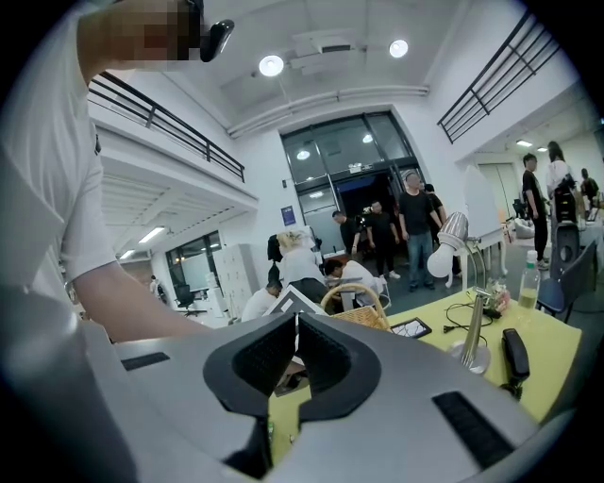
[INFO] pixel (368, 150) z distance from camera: 324 cm.
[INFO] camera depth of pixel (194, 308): 390 cm.
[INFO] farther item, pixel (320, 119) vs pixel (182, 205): Pixel (320, 119).
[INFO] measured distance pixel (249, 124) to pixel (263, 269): 390 cm.
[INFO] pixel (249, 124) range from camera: 306 cm.
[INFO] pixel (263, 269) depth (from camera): 352 cm.
